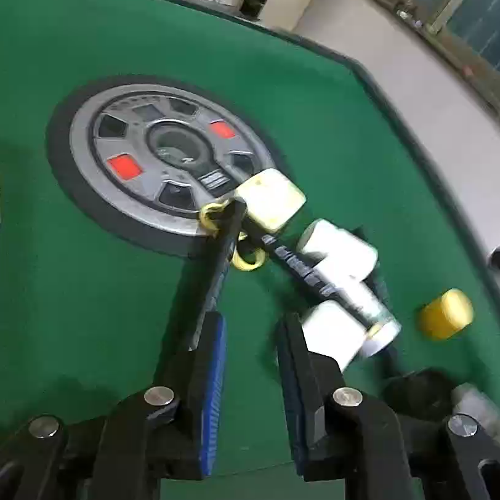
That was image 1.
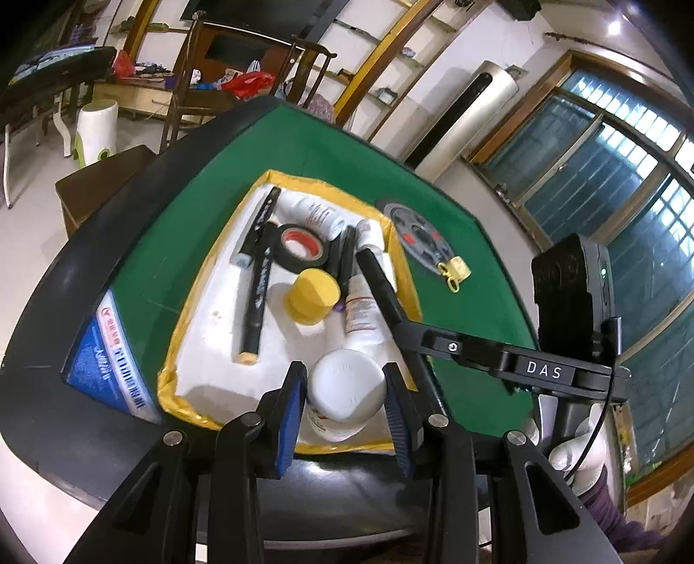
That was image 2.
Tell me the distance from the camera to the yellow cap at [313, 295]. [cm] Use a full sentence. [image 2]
The distance from the camera to the yellow cap at [313, 295] comes out to 21.5cm.
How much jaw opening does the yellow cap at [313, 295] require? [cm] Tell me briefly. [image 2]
Width-wise, the yellow cap at [313, 295] comes in at 3.9cm.
